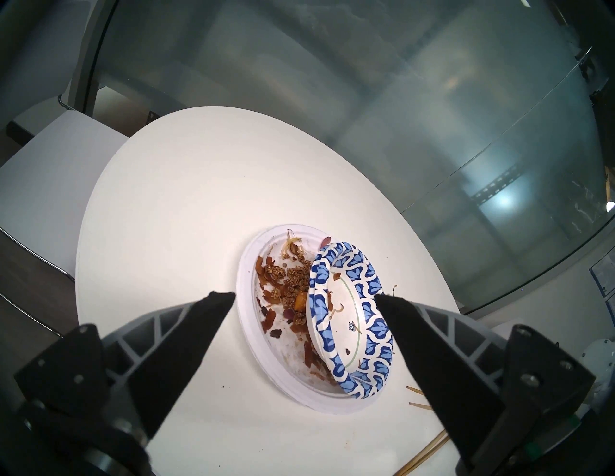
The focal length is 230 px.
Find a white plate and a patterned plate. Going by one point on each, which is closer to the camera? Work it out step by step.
White plate: at (245, 298), depth ≈ 23.7 cm
Patterned plate: at (349, 318), depth ≈ 32.7 cm
Comparison: 23.7 < 32.7
Closer: white plate
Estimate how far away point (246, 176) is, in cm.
39.1
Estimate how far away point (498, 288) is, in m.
1.495
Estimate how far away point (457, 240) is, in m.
1.200
